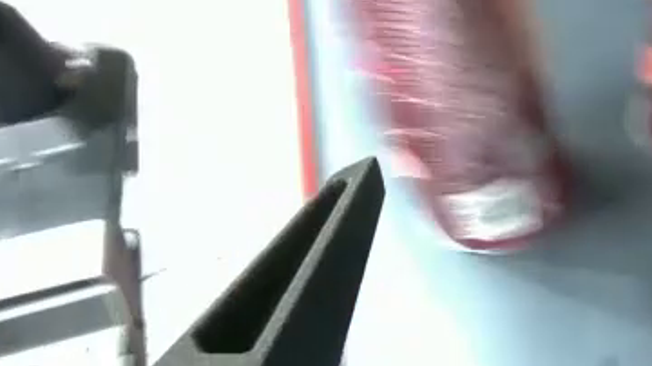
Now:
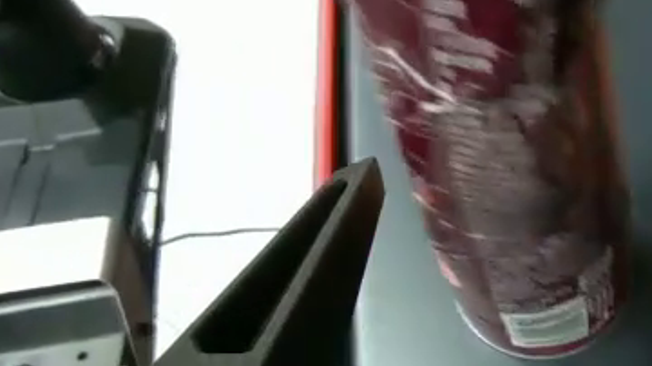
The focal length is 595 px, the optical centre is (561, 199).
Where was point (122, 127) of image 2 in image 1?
[96, 141]
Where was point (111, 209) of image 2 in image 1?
[96, 213]
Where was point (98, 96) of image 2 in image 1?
[70, 115]
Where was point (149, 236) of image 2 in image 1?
[135, 238]
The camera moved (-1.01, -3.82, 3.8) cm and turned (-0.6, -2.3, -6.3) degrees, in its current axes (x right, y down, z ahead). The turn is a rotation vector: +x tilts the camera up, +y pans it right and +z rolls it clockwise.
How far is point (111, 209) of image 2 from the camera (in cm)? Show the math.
Match in image 1: (96, 213)
Lens distortion: small
Corrected for the turn = (96, 213) rotated by (0.6, 2.3, 6.3) degrees = (135, 158)
Disparity in y = 158 − 209 = -51 px
Pixels from centre = 158 − 199 = -41 px
Depth = (focal length × move down − pixels from centre × move ahead) ÷ disparity = (595 × (-3.82) − (-41) × 3.8) ÷ (-51) = (-2272.9 − (-155.8)) ÷ (-51) = -2117.1 ÷ (-51) = 41.5 cm
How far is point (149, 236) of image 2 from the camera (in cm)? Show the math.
Match in image 1: (135, 238)
Lens distortion: small
Corrected for the turn = (135, 238) rotated by (0.6, 2.3, 6.3) degrees = (169, 186)
Disparity in y = 186 − 236 = -50 px
Pixels from centre = 186 − 199 = -13 px
Depth = (focal length × move down − pixels from centre × move ahead) ÷ disparity = (595 × (-3.82) − (-13) × 3.8) ÷ (-50) = (-2272.9 − (-49.4)) ÷ (-50) = -2223.5 ÷ (-50) = 44.5 cm
